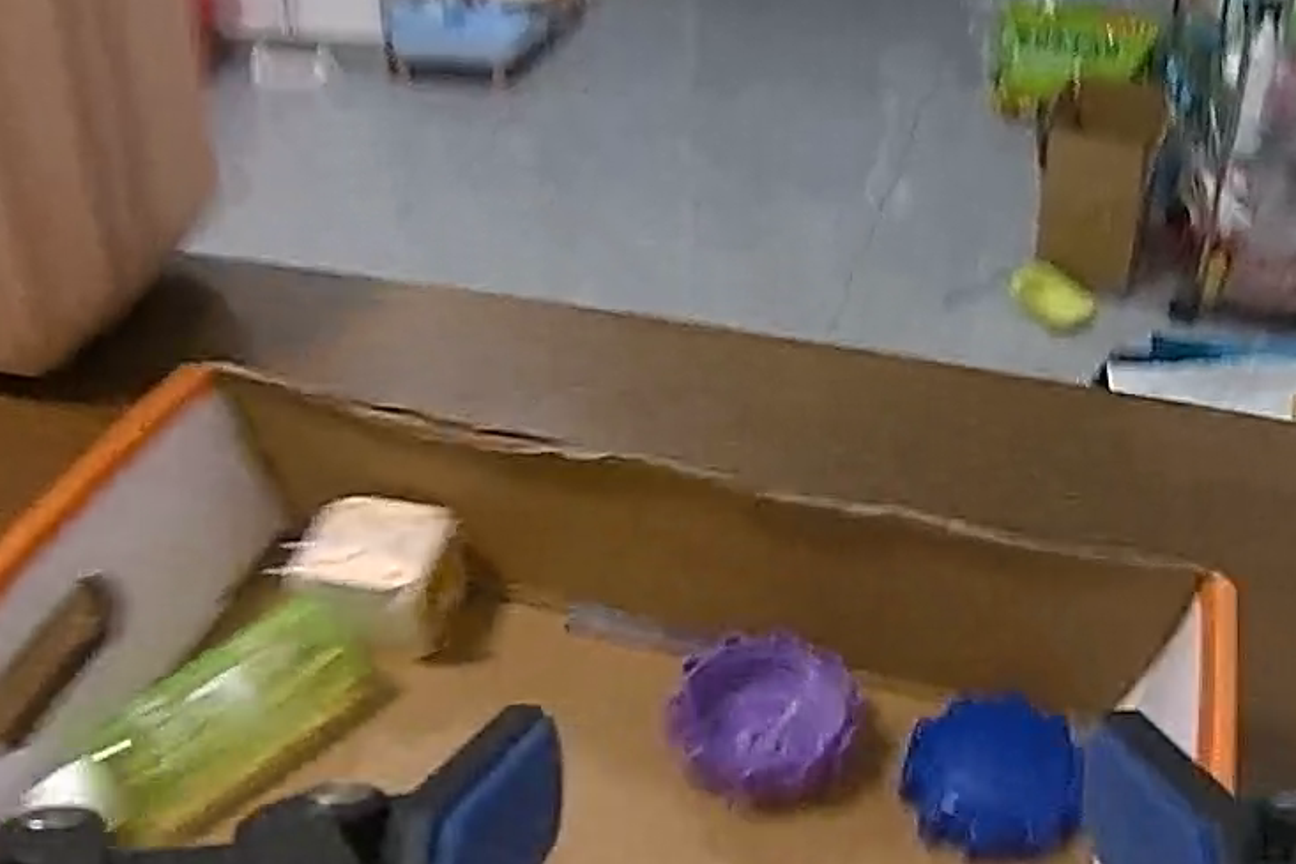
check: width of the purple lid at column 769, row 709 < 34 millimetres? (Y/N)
N
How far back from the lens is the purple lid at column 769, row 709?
0.363 metres
